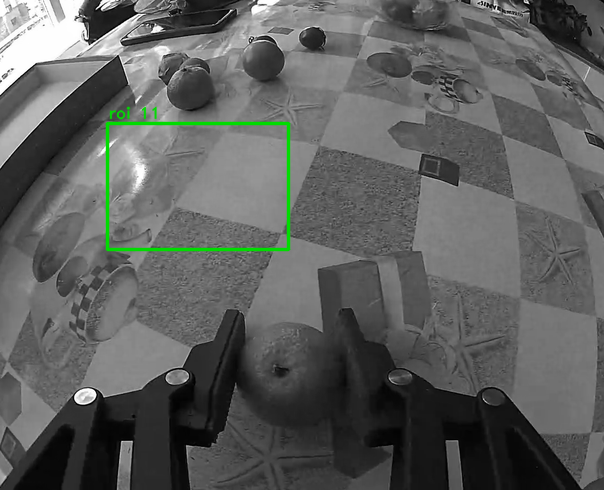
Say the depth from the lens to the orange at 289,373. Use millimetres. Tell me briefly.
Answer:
Looks like 90 millimeters.
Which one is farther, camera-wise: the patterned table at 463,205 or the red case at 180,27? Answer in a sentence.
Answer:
The red case is the more distant one.
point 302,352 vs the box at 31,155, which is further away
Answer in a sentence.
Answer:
It's the box at 31,155.
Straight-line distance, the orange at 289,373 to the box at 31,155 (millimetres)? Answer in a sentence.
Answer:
I'd say 253 millimeters.
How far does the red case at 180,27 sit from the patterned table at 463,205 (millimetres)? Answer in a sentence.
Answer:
I get 389 millimeters.
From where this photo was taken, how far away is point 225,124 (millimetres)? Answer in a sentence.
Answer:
The camera is 198 millimeters from point 225,124.
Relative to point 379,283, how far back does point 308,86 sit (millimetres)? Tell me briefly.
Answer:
By about 81 millimeters.
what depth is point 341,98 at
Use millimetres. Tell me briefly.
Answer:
208 millimeters.
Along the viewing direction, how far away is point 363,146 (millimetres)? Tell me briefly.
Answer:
Approximately 181 millimeters.
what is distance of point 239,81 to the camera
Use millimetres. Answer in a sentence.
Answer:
It's 228 millimeters away.
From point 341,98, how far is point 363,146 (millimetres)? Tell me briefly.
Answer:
~54 millimeters
